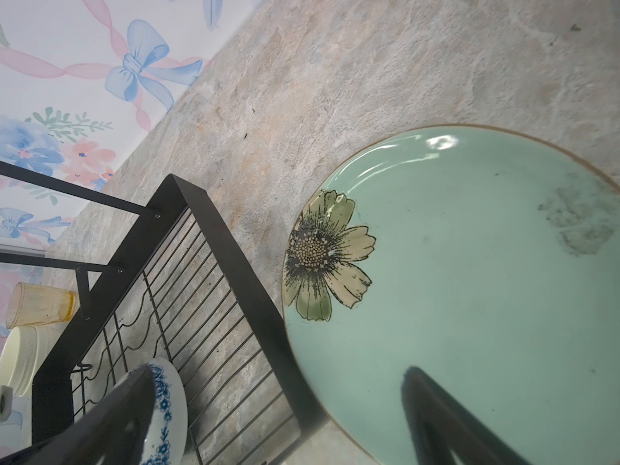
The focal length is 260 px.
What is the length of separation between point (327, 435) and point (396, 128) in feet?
0.822

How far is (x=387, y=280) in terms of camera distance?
0.640ft

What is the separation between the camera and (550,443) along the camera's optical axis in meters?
0.141

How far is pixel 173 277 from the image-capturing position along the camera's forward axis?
35.5 centimetres

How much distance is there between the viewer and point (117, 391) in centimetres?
7.3

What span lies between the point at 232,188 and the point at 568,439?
1.084 feet

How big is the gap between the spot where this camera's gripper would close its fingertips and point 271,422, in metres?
0.187

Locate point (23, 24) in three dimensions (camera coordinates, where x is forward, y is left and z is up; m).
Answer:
(0.327, 0.411, 0.283)

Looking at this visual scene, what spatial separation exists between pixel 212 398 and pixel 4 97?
0.576m

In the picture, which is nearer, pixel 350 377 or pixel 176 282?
pixel 350 377

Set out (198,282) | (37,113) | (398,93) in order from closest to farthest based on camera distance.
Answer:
(398,93) → (198,282) → (37,113)

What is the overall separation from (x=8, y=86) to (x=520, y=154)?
0.677 meters

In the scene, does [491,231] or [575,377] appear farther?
[491,231]

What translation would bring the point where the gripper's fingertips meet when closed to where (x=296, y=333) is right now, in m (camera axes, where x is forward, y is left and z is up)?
(0.114, -0.001, -0.025)

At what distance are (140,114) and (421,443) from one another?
2.036 ft

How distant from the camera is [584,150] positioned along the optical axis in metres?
0.182

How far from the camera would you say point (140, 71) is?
429 millimetres

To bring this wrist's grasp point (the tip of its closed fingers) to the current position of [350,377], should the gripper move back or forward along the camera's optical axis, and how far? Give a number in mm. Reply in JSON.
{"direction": "forward", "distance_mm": 100}

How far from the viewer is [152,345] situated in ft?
1.136

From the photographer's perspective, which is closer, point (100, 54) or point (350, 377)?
point (350, 377)

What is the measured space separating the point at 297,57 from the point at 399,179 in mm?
224

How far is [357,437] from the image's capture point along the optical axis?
16.8 cm

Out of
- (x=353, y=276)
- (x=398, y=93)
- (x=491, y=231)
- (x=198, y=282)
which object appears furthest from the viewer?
(x=198, y=282)

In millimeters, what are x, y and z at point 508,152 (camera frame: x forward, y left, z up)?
(165, -112, 43)

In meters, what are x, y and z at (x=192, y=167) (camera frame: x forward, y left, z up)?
(0.390, 0.187, 0.095)

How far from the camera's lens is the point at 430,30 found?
24.7 centimetres

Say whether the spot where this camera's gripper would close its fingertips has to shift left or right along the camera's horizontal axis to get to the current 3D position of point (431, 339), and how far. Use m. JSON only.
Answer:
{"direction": "right", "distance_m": 0.091}
